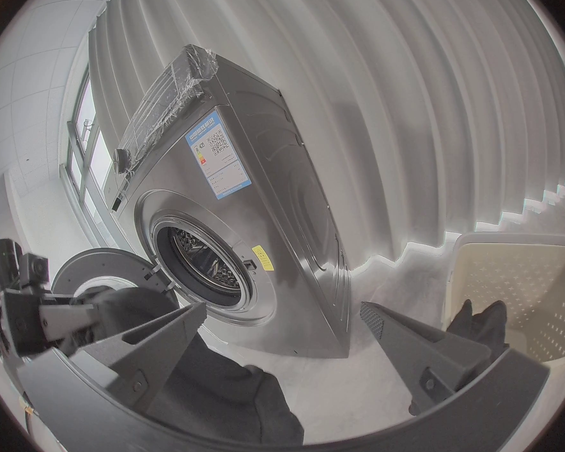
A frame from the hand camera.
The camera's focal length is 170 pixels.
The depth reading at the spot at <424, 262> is 23 inches.
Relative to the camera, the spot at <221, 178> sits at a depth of 9 inches.
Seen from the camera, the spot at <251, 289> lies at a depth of 14 inches.
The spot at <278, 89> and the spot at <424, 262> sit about 36 inches from each other.
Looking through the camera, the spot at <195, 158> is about 9 inches away.
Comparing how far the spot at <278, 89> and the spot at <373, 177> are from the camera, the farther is the spot at <373, 177>.
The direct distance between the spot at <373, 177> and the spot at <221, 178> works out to 21 inches.
